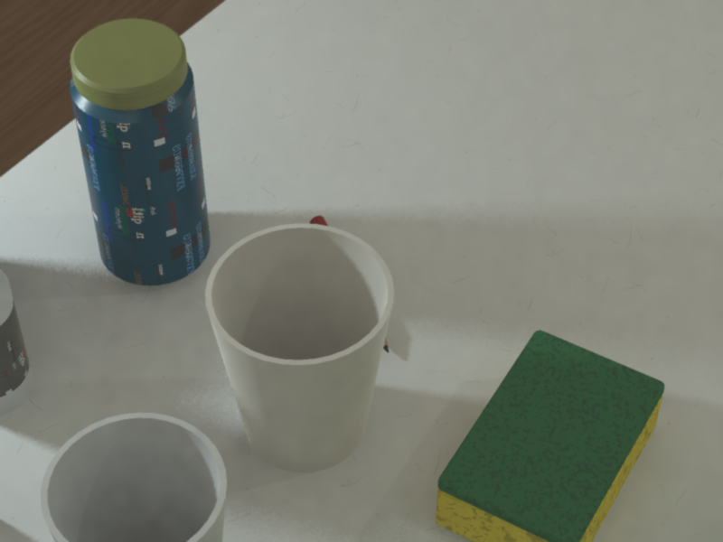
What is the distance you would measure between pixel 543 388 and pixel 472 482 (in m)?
0.070

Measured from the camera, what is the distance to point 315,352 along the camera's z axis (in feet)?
2.728

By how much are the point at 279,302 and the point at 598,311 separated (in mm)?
192

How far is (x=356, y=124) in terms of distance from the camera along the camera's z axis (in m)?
0.985

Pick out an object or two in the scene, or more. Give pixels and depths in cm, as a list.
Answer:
- cup (299, 318): 81.6 cm
- sponge (549, 447): 77.0 cm

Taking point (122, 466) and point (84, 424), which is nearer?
point (122, 466)

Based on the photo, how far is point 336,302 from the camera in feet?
2.636

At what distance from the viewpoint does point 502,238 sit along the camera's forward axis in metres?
0.918

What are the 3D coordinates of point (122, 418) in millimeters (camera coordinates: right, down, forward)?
(-106, 66, 691)

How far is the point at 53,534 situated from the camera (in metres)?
0.651

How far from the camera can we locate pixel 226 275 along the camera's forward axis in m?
0.767

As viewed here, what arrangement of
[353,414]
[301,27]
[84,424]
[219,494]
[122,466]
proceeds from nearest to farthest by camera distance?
[219,494] < [122,466] < [353,414] < [84,424] < [301,27]

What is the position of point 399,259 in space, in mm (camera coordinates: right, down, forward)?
(22, -7, 906)

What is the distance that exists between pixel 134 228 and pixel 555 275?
243 millimetres

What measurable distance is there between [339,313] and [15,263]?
0.215 meters

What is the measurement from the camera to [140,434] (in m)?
0.699

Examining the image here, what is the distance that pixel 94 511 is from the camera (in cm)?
71.5
